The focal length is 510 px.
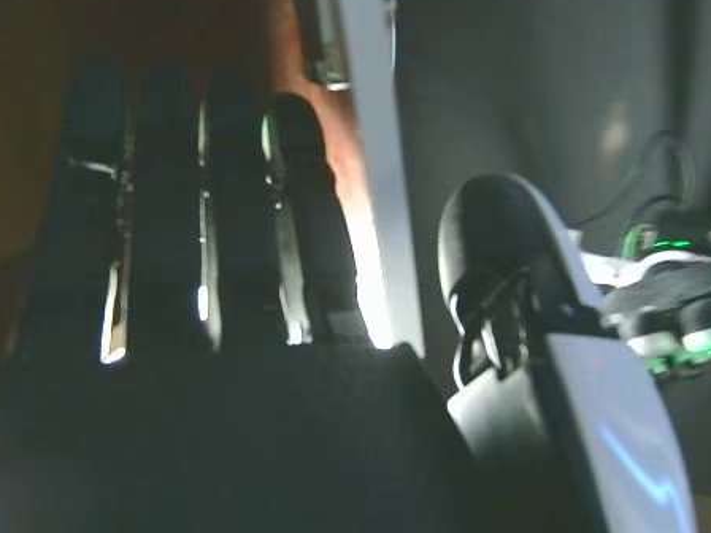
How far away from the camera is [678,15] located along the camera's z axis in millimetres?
676

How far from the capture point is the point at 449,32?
0.789 m

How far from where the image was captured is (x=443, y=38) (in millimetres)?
796

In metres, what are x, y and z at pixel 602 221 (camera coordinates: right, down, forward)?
(0.391, -0.072, 0.808)

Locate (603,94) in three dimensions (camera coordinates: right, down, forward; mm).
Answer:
(363, -252, 746)

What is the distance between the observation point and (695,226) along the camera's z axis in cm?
41.2

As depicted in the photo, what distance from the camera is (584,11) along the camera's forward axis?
2.341 ft

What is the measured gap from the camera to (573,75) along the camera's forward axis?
0.751 metres

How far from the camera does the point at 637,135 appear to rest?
0.750 m

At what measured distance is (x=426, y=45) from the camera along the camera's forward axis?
0.810m

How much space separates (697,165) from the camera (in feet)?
2.416

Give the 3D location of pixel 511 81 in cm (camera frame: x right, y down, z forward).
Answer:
(24.0, -28.4, 78.7)
